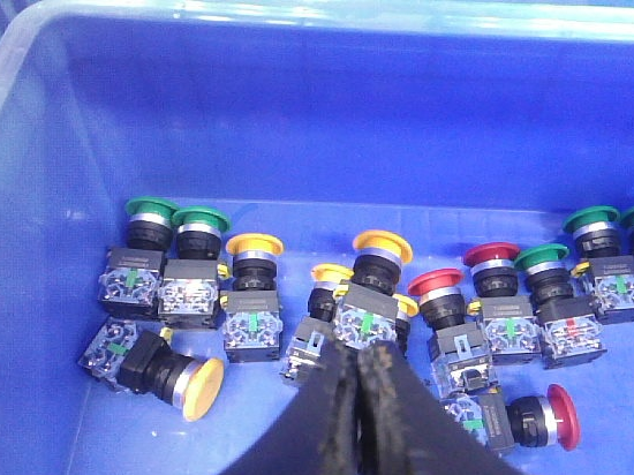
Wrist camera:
On the image's horizontal axis, does the yellow button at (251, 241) fall left or right of the blue box at (455, 126)?
=> Left
The yellow round domed push-button cap at (205, 383) is the destination. Which way should the blue box at (455, 126) be pushed: left or right?
=> Left
Vertically in the image, from the yellow button to the blue box at (455, 126): up or down?
=> Up
